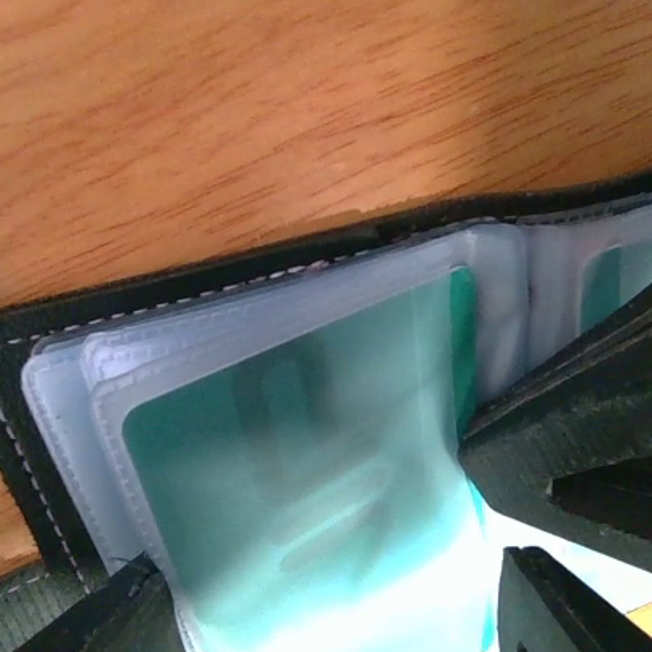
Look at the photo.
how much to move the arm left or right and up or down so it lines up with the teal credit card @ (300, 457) Move the gripper 0.007 m left and 0.020 m up.
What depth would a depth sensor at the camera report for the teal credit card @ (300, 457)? About 0.090 m.
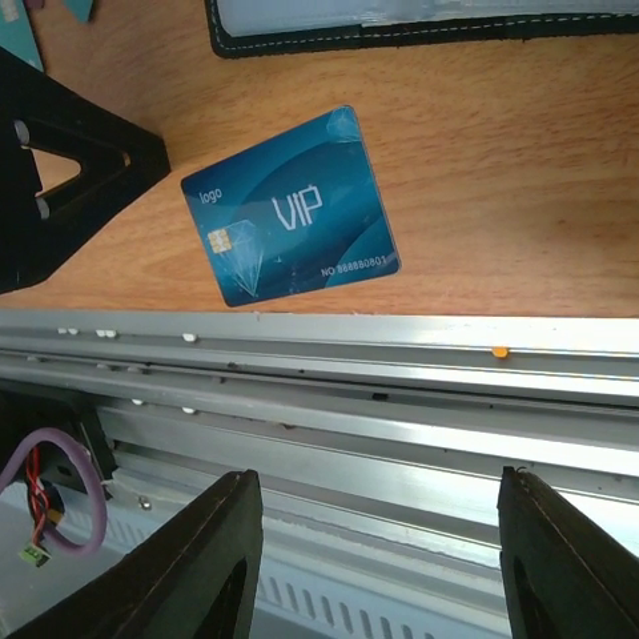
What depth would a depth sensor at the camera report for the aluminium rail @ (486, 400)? About 0.189 m.
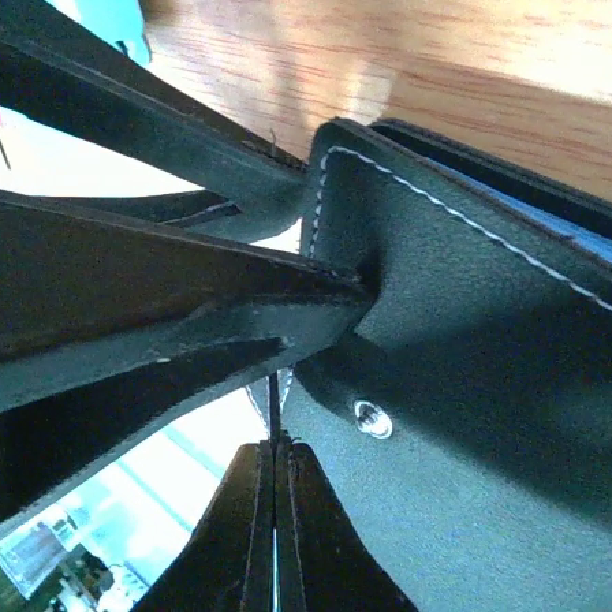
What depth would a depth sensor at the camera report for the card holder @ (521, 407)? About 0.077 m.
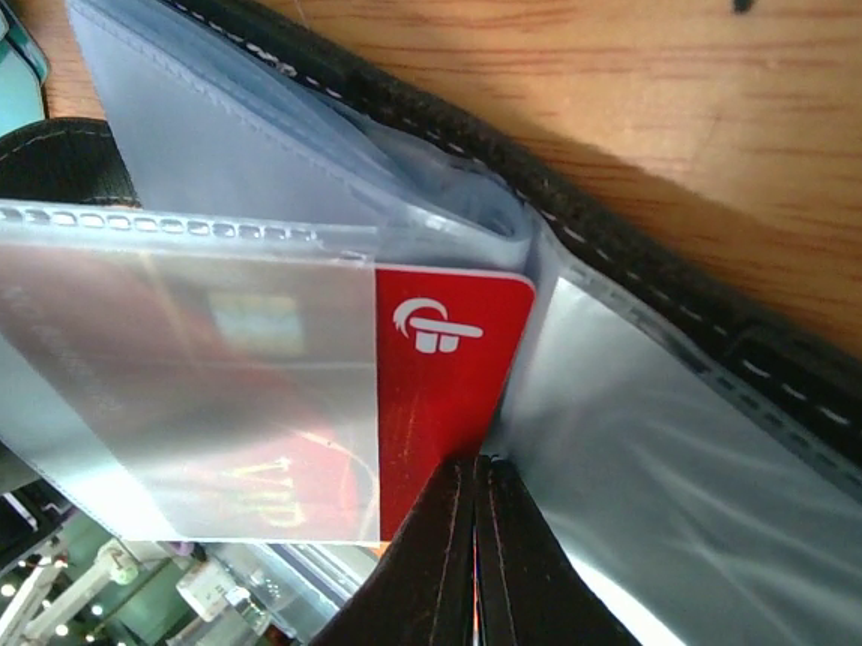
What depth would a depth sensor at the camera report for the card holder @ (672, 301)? About 0.050 m.
